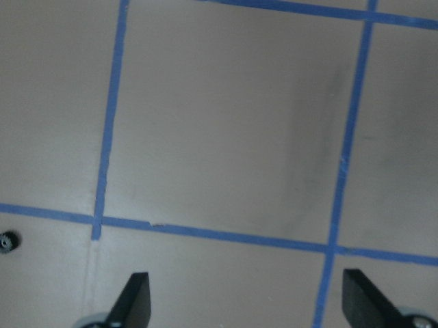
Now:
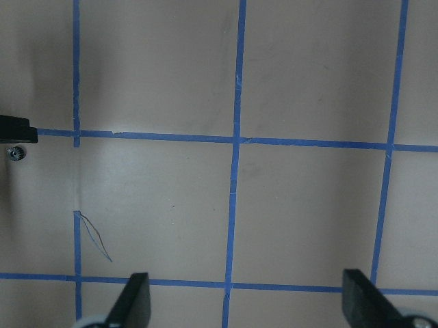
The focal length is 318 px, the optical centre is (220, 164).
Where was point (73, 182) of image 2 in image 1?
[85, 289]
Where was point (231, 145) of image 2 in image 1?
[323, 256]
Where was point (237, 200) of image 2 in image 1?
out of view
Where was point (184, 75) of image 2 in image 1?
[265, 151]
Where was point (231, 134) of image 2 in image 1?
[324, 241]
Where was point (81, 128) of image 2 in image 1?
[104, 214]
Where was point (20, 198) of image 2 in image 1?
[5, 305]
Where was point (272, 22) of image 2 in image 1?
[401, 87]
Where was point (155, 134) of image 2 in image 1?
[212, 232]
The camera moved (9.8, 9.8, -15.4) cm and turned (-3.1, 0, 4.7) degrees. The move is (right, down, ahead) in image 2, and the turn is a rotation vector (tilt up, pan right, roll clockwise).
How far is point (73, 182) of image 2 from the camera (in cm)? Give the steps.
In image 1: (85, 289)
Lens distortion: small
Corrected for the turn = (85, 289) rotated by (3.1, 0, -4.7) degrees = (98, 280)
Parallax in y = 280 - 182 = 98 px
Pixels from centre = 280 - 164 = 116 px
Depth = (focal length * move down - pixels from centre * move ahead) / parallax = (318 * 9.8 - 116 * (-15.4)) / 98 = (3116.4 - (-1786.4)) / 98 = 4902.8 / 98 = 50.0 cm
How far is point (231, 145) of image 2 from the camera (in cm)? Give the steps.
In image 1: (323, 256)
Lens distortion: small
Corrected for the turn = (323, 256) rotated by (3.1, 0, -4.7) degrees = (328, 229)
Parallax in x = 328 - 231 = 97 px
Pixels from centre = 328 - 220 = 108 px
Depth = (focal length * move right - pixels from centre * move ahead) / parallax = (318 * 9.8 - 108 * (-15.4)) / 97 = (3116.4 - (-1663.2)) / 97 = 4779.6 / 97 = 49.3 cm
